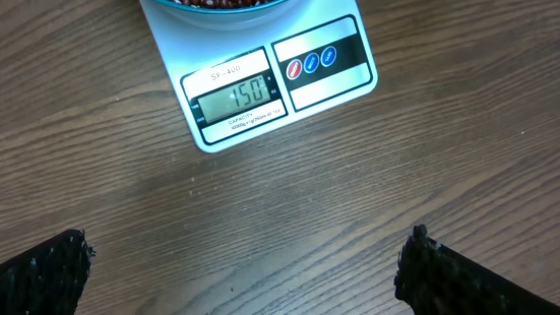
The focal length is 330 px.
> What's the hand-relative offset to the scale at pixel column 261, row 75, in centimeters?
The hand-frame displacement from the fingertips to the scale is 0.9 cm right, 0.1 cm up and 17.3 cm forward.
